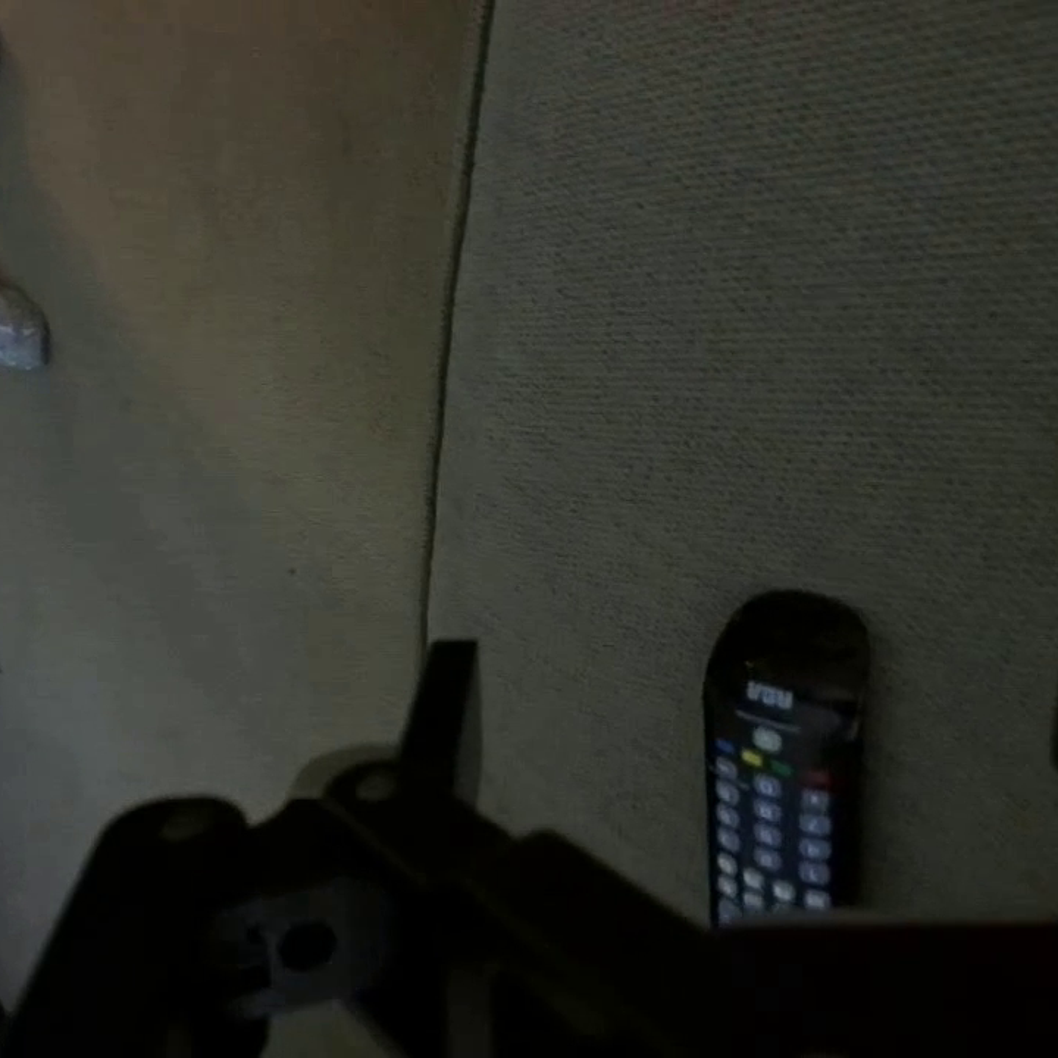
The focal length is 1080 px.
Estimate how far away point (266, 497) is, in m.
1.294
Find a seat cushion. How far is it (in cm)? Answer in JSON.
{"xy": [922, 366], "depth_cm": 28.0}
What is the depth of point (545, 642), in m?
0.403
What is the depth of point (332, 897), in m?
0.112
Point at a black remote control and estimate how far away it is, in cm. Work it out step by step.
Position in the image: (772, 801)
Edges: (704, 757), (866, 757)
Size in pixels = 866 - 704 = 162 px
True size ≈ 4.8 cm
Depth = focal length * true size / size in pixels = 1080 * 4.8 / 162 = 32.0 cm
